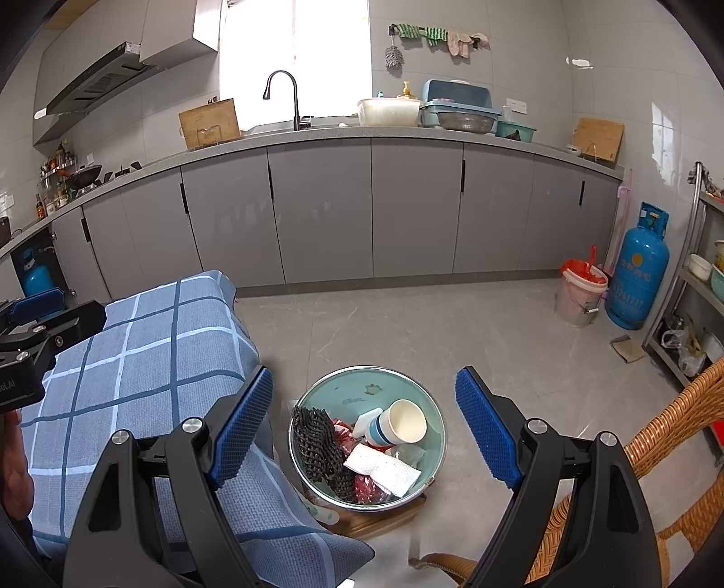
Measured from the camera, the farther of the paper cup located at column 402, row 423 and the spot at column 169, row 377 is the paper cup located at column 402, row 423.
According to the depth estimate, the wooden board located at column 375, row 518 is thirty-nine centimetres from the camera.
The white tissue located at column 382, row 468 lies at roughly thirty-four centimetres from the camera.
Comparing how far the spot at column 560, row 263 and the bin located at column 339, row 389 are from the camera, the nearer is the bin located at column 339, row 389.
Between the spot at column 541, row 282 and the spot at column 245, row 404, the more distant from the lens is the spot at column 541, row 282.
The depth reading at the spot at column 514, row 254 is one hundred thirty-six centimetres.
